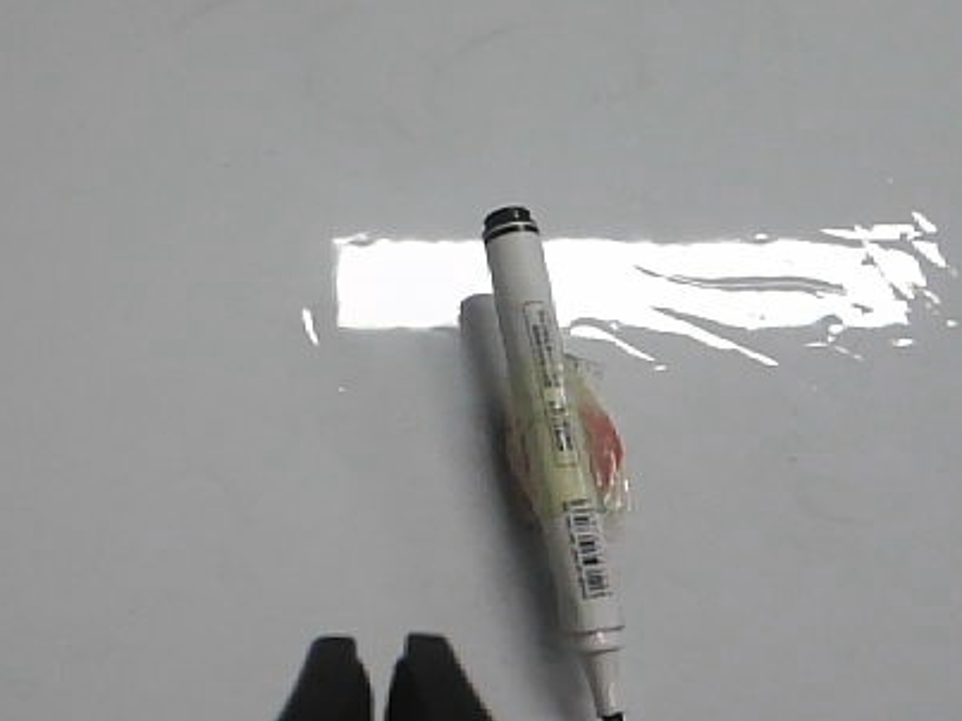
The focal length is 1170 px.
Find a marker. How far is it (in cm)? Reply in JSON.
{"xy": [550, 428], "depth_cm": 29.4}
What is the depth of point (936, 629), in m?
0.31
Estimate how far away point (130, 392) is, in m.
0.31
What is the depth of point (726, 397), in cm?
32.8
